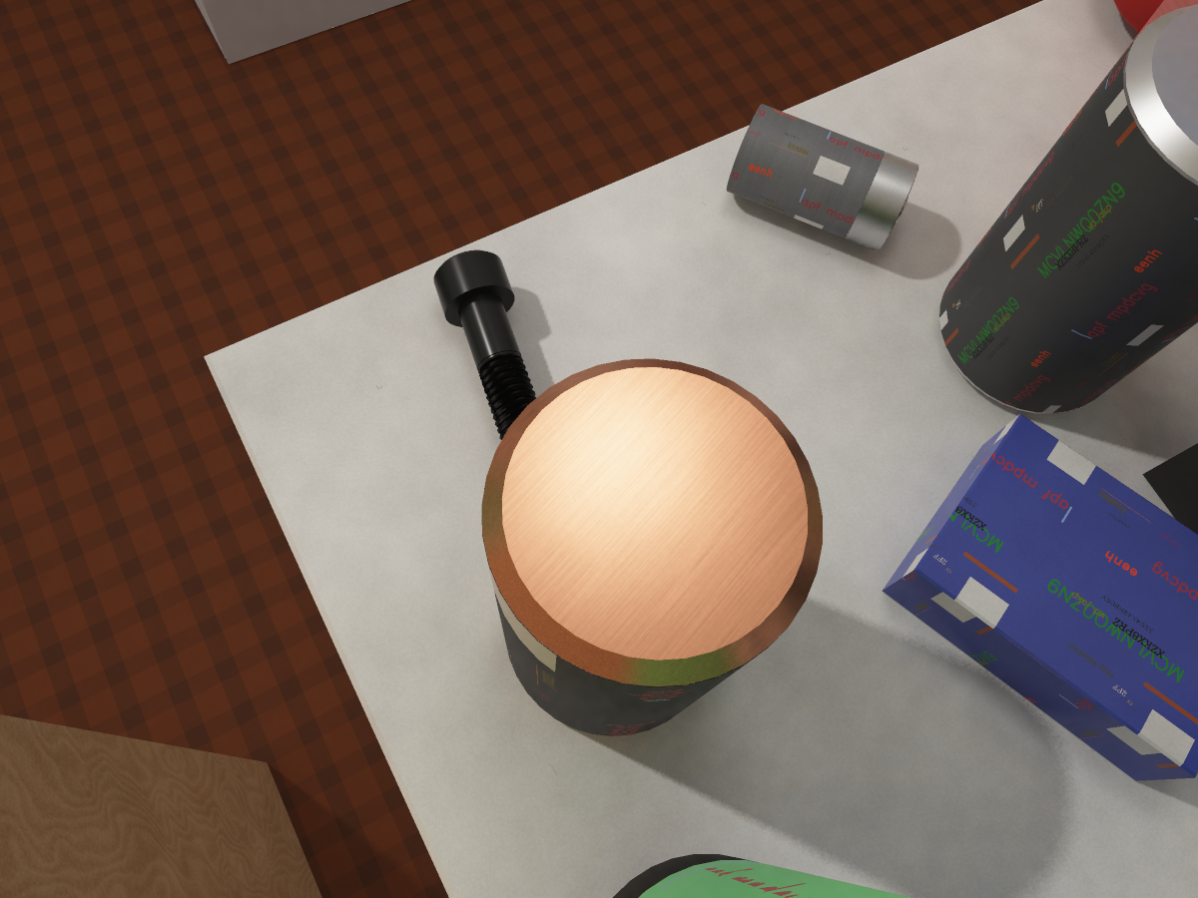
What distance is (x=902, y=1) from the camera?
150.3 cm

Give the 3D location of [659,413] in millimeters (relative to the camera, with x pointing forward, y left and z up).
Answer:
(177, -12, 7)

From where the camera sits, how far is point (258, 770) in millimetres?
959

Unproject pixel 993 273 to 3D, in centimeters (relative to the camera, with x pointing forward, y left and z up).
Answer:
(28.7, -12.6, 5.6)

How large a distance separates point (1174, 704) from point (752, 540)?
0.555 ft

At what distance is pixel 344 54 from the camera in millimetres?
1393

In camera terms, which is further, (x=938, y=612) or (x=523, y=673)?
(x=938, y=612)

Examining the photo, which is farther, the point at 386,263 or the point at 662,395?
the point at 386,263

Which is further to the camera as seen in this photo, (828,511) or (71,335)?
(71,335)

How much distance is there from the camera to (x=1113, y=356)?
27.6 centimetres

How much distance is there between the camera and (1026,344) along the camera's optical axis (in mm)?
287

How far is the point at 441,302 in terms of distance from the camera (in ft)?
1.004

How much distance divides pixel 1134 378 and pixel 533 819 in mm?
260

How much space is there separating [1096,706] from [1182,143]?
151mm

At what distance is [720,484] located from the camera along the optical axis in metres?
0.172

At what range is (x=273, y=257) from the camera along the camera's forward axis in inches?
49.23

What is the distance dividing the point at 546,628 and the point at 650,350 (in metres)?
0.175
